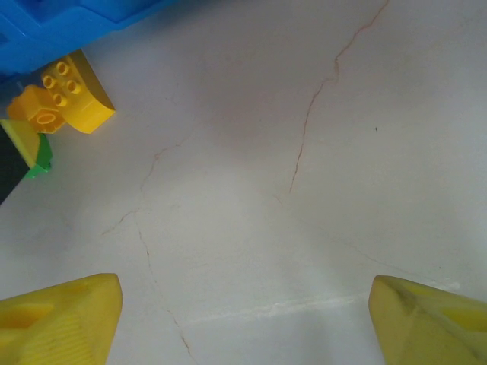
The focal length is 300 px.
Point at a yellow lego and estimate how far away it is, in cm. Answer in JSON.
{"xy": [70, 80], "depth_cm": 21.8}
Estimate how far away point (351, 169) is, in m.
0.184
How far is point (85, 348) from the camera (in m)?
0.075
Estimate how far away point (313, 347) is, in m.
0.200
